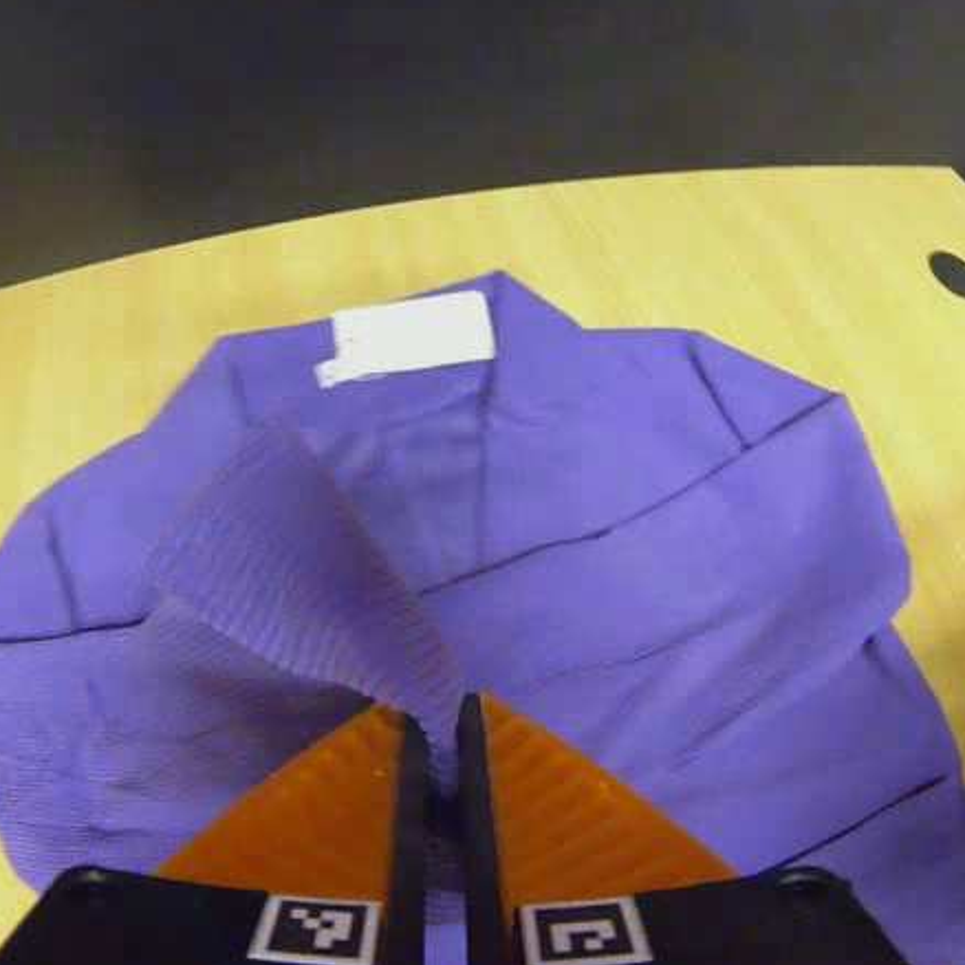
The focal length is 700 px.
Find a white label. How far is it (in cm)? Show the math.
Location: (415, 333)
Edges: (335, 348), (492, 322)
Span in pixels = √((492 - 335)² + (348 - 322)²) = 159 px
True span ≈ 9.9 cm
Distance from the camera = focal length × true span / span in pixels = 700 × 9.9 / 159 = 43.6 cm
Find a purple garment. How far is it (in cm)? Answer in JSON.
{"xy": [562, 527], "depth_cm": 34.8}
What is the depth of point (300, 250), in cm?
47.6
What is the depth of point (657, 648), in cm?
31.1
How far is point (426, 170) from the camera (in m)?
0.457
